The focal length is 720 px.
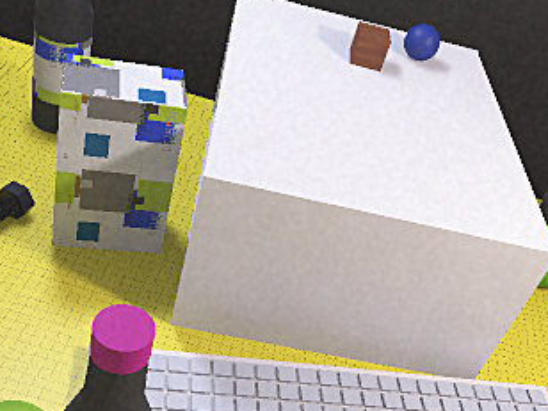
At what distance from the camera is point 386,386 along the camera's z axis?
2.097 feet

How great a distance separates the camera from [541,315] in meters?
0.798

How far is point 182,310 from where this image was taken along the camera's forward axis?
2.120ft

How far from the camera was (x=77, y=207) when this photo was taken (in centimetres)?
67.6

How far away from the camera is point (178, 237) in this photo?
0.755 metres

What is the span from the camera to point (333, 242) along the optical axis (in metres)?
0.592

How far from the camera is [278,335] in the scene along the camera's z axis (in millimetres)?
662

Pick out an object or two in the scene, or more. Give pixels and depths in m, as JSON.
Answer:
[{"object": "bolt", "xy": [6, 207], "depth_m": 0.697}]
